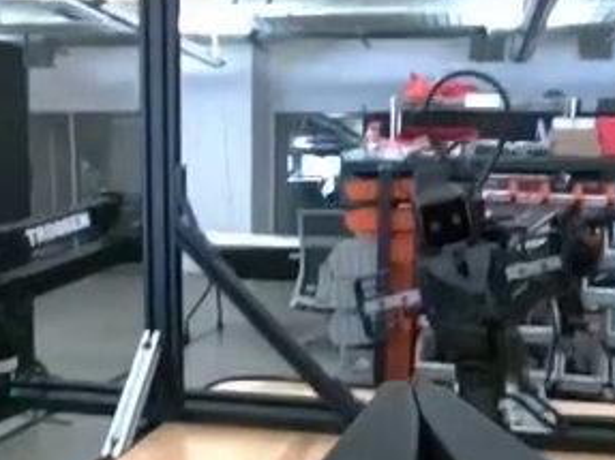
Q: Pixel column 566, row 157 from pixel column 213, row 125, distance, in m? Round it.
A: It comes to 3.0 m.
Q: Is pixel column 566, row 157 in excess of 5.1 m from the lens?
A: No.
Q: Give me the depth of pixel column 564, row 31. Measure in m. Round it.
A: Pixel column 564, row 31 sits about 4.5 m away.
Q: What is the depth value of pixel column 213, row 125, in m? Round it.
A: It's about 4.8 m away.
Q: In this photo, does pixel column 553, row 240 lie less than 0.82 m from the point the shot was taken from?
A: Yes.
Q: Camera distance of pixel column 200, row 50, in m? Round it.
A: Estimated at 4.8 m.
Q: Who's closer to the camera, pixel column 408, row 431 or pixel column 384, row 86?
A: Pixel column 408, row 431 is closer to the camera.
